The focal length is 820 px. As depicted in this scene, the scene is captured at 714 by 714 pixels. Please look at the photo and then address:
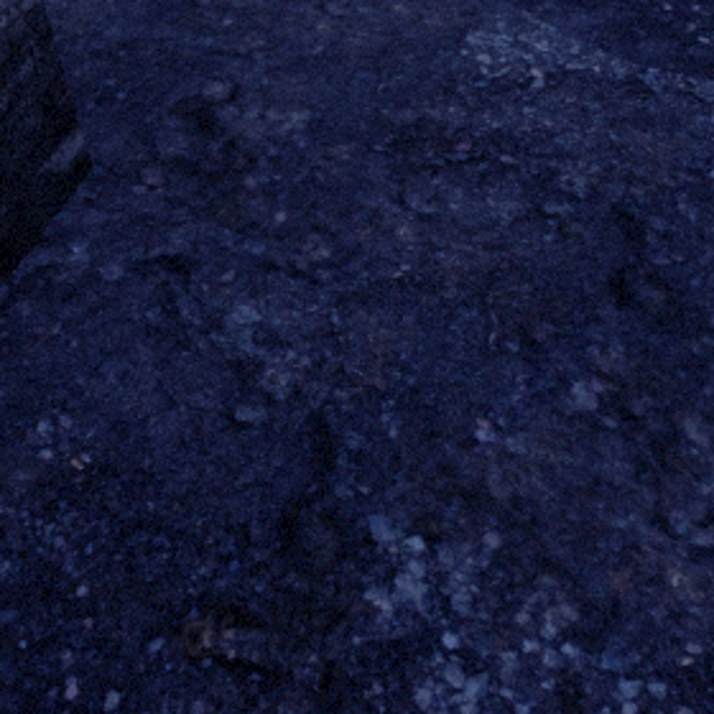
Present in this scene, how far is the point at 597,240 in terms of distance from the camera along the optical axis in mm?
2740

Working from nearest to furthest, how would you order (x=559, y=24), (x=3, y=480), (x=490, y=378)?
(x=3, y=480), (x=490, y=378), (x=559, y=24)

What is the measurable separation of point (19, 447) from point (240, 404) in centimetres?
66

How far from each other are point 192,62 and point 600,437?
2228 millimetres

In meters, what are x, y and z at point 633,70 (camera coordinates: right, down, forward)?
(1.01, -1.09, 3.26)

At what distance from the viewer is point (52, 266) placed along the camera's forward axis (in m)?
2.67

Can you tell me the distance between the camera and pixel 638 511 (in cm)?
220

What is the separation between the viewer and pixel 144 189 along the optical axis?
289 centimetres

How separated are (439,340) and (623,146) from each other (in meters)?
1.08

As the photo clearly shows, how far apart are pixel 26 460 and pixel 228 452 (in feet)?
1.92

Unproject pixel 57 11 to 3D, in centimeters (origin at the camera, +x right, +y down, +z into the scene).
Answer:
(-142, -163, 361)

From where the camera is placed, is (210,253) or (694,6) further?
(694,6)

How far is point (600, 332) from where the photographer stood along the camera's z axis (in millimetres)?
2525

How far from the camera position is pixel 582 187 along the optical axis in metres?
2.88

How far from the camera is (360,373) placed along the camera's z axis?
95.7 inches

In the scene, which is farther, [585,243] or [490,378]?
[585,243]

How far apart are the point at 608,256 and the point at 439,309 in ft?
1.86

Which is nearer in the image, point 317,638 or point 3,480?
point 317,638

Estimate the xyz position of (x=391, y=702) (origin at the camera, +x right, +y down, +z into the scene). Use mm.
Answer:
(60, 776, 1908)

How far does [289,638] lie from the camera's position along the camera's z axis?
1979 millimetres

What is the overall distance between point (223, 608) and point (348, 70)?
221 cm

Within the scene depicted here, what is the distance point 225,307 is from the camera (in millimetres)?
2571

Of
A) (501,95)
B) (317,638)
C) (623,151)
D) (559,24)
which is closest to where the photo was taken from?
(317,638)
